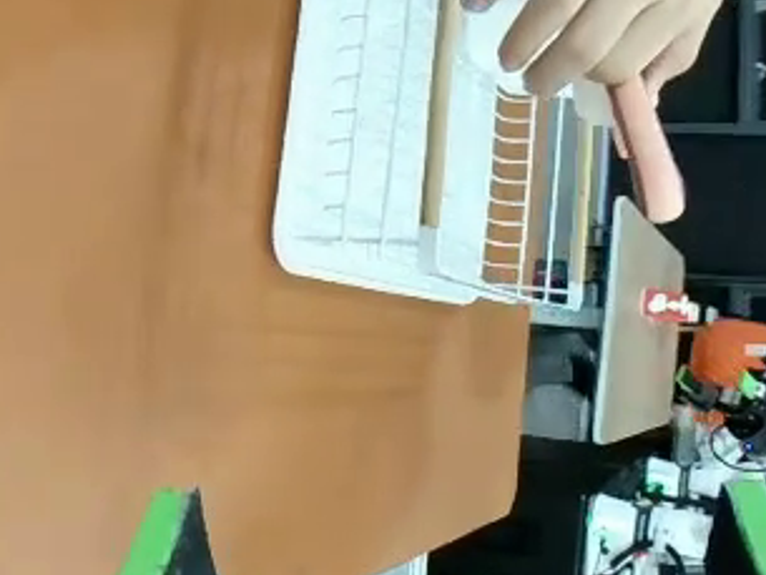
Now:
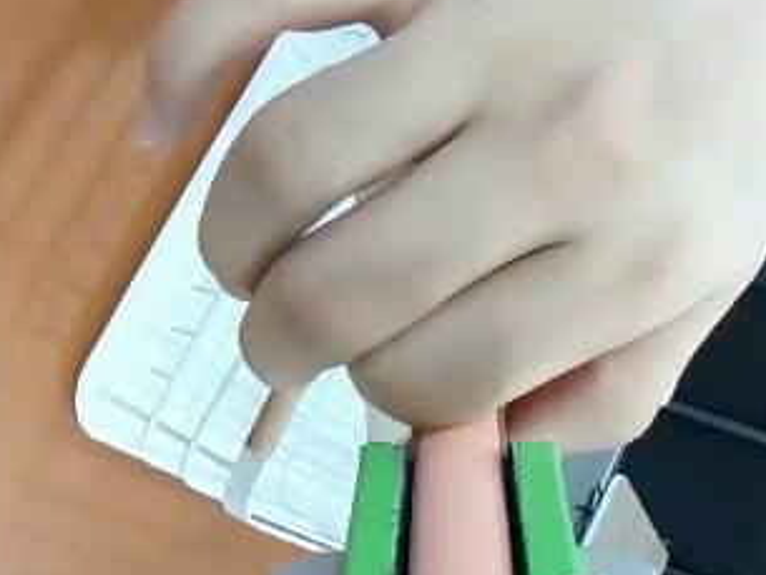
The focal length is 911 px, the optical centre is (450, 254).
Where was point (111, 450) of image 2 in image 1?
[309, 280]
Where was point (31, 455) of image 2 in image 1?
[260, 301]
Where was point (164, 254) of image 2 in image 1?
[294, 126]
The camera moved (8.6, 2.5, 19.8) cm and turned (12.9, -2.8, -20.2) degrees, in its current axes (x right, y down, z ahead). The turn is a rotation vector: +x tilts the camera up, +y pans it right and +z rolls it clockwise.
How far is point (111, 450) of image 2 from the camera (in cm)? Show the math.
Match in image 1: (309, 280)
Lens distortion: too large to triangulate
Estimated depth ~ 49.4 cm
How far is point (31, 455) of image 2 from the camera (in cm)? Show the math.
Match in image 1: (260, 301)
Lens distortion: too large to triangulate
Estimated depth ~ 44.2 cm
